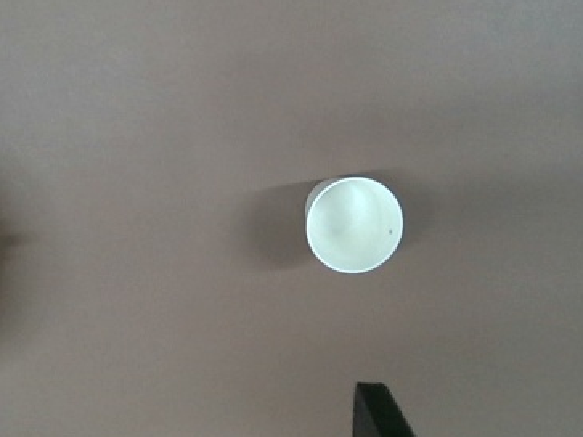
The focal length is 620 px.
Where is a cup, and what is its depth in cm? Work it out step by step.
Pixel: (352, 214)
Edge pixels: (305, 224), (402, 224)
Span in the image = 402 - 305 = 97 px
Actual span ≈ 7.6 cm
Distance = focal length · actual span / span in the image = 620 · 7.6 / 97 = 48.6 cm
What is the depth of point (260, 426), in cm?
60.6
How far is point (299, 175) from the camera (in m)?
0.57
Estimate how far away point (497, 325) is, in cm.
58.7
